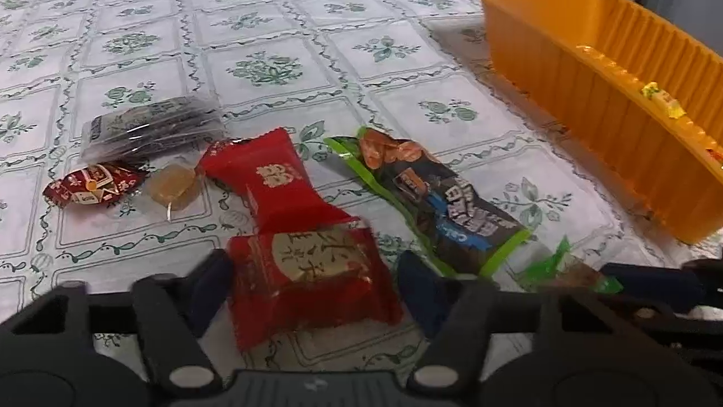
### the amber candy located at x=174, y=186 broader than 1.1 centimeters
yep

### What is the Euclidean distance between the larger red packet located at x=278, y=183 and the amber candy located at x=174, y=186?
5.8 centimeters

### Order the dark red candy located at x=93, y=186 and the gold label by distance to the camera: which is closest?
the gold label

